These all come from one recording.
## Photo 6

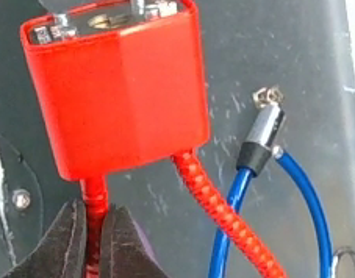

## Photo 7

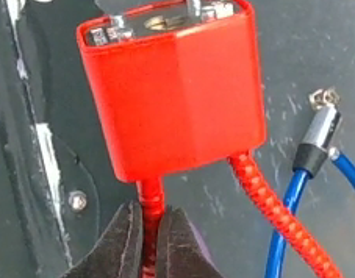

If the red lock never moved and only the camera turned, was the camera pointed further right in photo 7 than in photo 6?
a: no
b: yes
a
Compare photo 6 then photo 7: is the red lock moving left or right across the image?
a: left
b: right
b
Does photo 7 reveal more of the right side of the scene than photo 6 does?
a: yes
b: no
b
